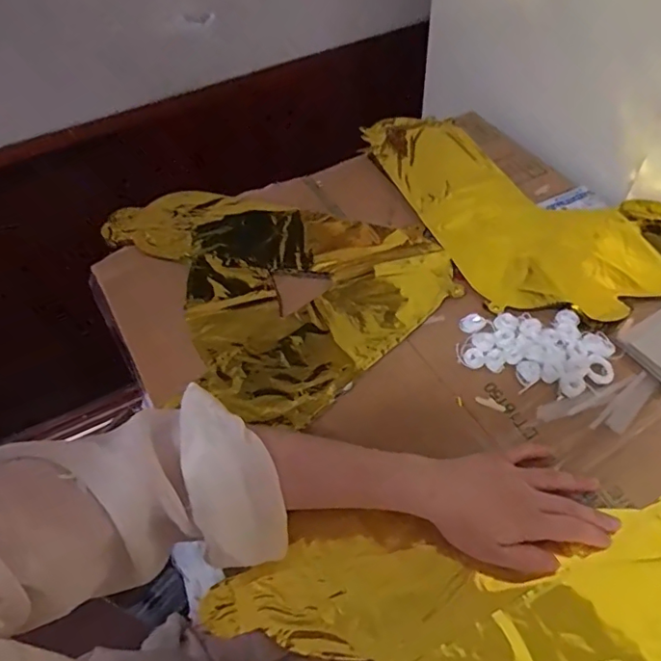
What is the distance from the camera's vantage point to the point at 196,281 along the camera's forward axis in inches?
24.53

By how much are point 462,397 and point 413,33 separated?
79.0cm

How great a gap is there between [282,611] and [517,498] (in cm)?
19.8

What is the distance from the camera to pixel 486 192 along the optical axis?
69.2 centimetres

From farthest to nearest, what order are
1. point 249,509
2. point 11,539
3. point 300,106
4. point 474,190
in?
point 300,106 → point 474,190 → point 249,509 → point 11,539

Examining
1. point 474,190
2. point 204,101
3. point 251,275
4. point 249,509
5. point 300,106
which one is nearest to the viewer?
point 249,509

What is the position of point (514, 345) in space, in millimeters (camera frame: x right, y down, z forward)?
(180, 15, 535)

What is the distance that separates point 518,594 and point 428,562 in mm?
69

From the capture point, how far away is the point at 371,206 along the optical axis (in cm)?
67.7

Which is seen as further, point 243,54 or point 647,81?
point 243,54

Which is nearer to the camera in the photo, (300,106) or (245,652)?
(245,652)

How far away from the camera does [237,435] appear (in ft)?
1.274

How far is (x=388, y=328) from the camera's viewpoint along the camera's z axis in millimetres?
555

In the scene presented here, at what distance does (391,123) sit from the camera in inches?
31.45

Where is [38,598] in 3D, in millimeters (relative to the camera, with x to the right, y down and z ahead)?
(-167, 153, 311)

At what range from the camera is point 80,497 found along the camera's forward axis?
1.047 ft

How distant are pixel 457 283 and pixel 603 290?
0.489 ft

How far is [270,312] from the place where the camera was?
57.7cm

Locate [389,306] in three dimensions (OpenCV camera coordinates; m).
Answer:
(0.062, -0.025, 0.573)

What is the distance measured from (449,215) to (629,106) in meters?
0.269

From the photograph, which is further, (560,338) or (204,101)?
(204,101)

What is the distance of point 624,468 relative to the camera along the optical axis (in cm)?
46.2

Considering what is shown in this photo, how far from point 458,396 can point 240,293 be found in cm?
25.9
